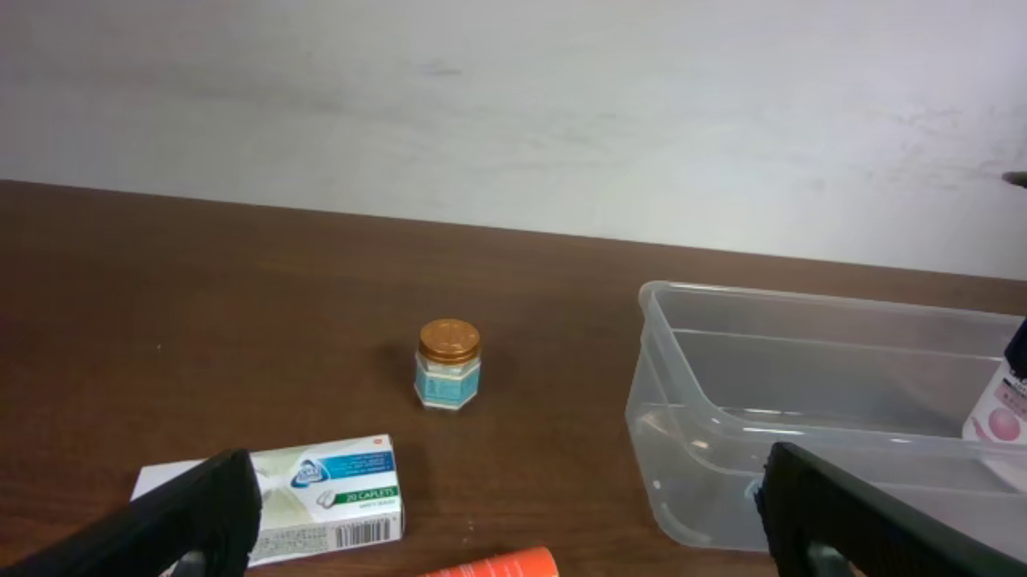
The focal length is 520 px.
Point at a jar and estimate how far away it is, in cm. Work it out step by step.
Location: (451, 342)
Edges: (447, 319), (447, 407)
Size in the image = 407 − 319 = 88 px
Physical size ≈ 5.9 cm
Depth = focal length × physical size / size in the image = 520 × 5.9 / 88 = 34.9 cm
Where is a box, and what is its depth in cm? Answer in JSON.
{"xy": [329, 481], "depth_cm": 26.1}
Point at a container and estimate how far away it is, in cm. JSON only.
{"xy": [851, 377], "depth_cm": 36.9}
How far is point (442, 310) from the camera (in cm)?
46.5
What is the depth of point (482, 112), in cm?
57.2
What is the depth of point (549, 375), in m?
0.40
